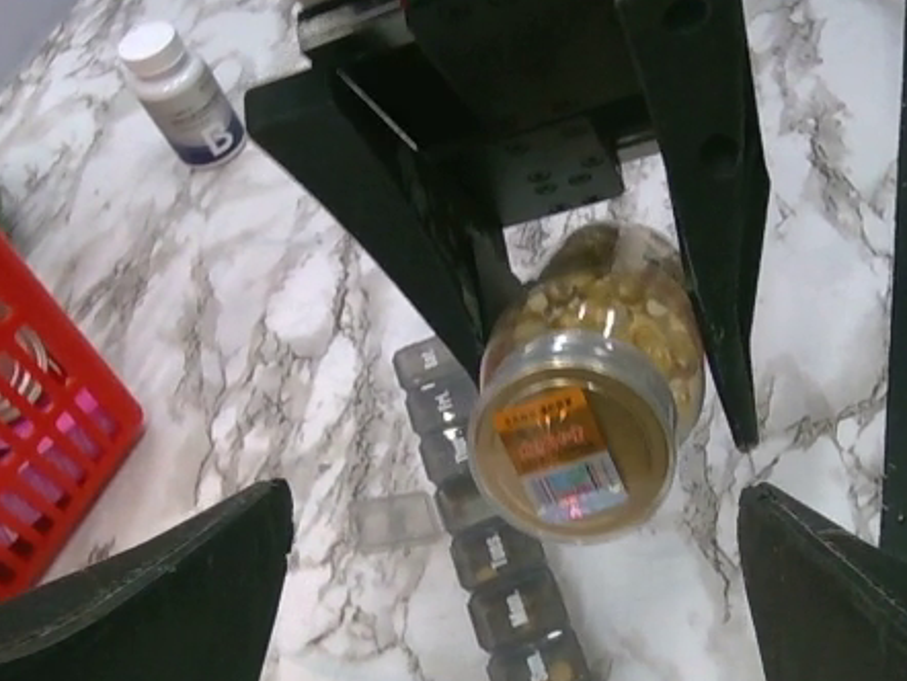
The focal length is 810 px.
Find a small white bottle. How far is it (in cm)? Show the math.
Pixel: (169, 78)
Opposite edges: (151, 114), (210, 74)
Apparent span = √((210 - 151)² + (114 - 74)²) = 71 px
Real span ≈ 4.7 cm
Distance = focal length × real span / apparent span = 810 × 4.7 / 71 = 53.6 cm
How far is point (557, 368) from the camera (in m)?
0.146
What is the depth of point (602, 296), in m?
0.176
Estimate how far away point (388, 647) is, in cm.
36.6
